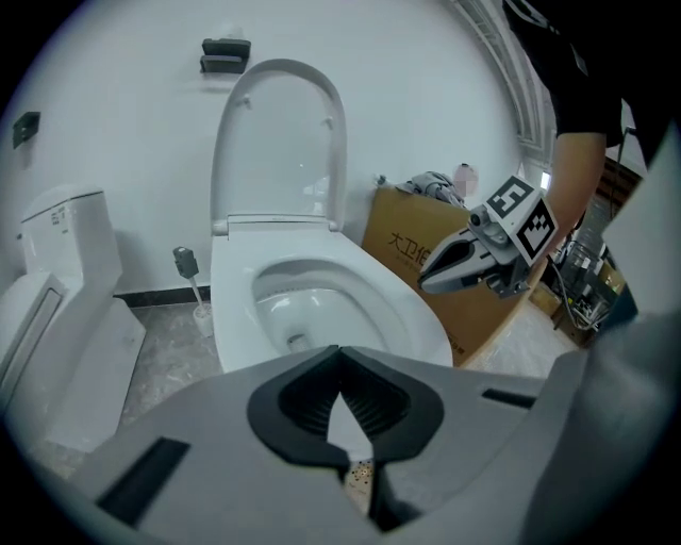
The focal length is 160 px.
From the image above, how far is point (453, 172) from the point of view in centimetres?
105.5

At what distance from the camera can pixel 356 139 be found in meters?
0.641

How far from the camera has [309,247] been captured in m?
0.408

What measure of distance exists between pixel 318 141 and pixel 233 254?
426 mm

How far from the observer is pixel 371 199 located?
85.5 centimetres

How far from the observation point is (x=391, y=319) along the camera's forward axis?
0.291 m

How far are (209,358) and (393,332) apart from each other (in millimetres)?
704

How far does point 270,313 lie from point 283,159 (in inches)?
17.05

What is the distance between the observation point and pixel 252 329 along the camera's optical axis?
6.63 inches

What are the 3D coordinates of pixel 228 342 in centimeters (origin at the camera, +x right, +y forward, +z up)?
(-11.8, 14.4, -7.7)

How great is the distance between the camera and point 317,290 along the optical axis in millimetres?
486

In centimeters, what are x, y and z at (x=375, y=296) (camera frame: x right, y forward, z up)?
(7.8, 33.8, -5.7)

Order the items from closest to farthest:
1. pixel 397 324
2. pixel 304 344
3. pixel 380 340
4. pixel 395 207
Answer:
pixel 397 324 → pixel 380 340 → pixel 304 344 → pixel 395 207

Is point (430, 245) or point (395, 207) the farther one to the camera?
point (395, 207)

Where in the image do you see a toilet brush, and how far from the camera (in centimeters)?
[189,275], 41.4 centimeters

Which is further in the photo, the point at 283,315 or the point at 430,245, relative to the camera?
the point at 430,245

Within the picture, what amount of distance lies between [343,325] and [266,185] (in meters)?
0.441

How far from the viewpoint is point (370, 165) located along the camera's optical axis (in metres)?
0.740
